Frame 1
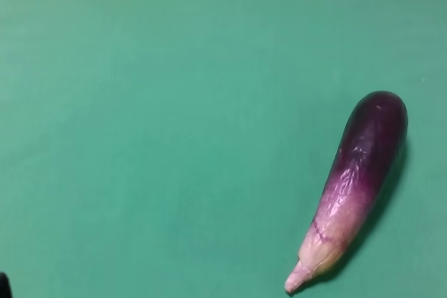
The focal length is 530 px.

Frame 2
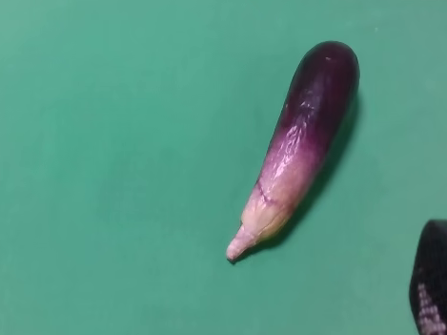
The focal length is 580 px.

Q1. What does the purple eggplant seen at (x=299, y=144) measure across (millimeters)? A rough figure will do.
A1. 34

